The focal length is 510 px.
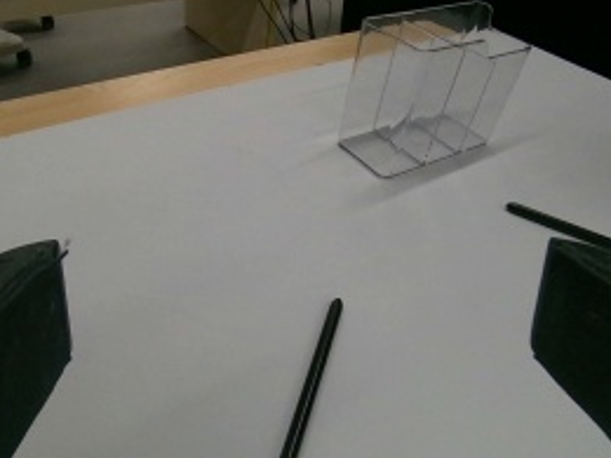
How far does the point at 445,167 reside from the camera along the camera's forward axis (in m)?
0.418

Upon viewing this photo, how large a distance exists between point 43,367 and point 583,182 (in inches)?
17.39

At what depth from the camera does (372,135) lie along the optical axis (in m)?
0.387

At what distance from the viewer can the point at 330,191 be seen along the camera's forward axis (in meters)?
0.374

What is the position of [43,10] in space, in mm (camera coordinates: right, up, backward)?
(-694, 581, -1277)

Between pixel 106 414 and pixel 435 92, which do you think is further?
pixel 435 92

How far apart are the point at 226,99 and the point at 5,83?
1.491 m

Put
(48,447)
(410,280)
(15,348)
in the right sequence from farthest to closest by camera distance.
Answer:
1. (410,280)
2. (48,447)
3. (15,348)

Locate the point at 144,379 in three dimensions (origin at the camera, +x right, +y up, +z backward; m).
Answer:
(-0.078, -0.072, -0.238)

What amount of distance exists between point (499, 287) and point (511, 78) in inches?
7.06

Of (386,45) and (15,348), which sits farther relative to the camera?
(386,45)

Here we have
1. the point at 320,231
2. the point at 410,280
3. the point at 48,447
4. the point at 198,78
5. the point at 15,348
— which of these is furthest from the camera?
the point at 198,78

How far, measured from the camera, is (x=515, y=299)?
1.044ft

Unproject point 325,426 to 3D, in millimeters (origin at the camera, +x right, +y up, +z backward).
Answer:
(9, -91, -236)

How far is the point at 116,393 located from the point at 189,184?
16.7 centimetres

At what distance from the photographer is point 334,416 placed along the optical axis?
24.1 centimetres

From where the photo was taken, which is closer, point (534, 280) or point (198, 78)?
point (534, 280)

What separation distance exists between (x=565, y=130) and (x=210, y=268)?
371 millimetres

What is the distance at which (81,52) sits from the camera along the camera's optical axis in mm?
1803

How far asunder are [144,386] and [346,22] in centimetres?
148.5

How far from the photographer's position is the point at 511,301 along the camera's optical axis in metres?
0.316

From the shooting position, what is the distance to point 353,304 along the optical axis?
29.6 centimetres

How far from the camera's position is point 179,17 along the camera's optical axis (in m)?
2.172
